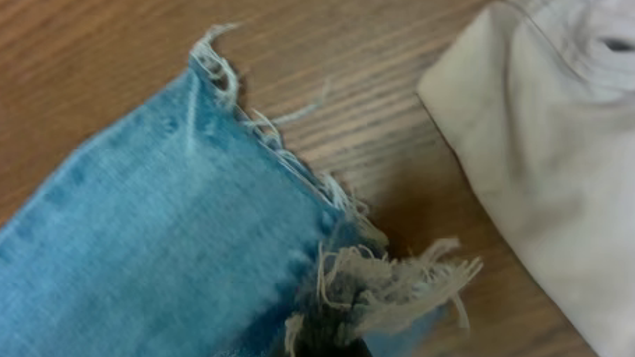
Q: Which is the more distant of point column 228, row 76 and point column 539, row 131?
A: point column 228, row 76
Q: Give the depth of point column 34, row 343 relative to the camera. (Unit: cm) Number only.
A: 21.7
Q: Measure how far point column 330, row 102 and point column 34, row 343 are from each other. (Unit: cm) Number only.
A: 18.2
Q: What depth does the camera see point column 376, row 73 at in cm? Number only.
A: 18.2
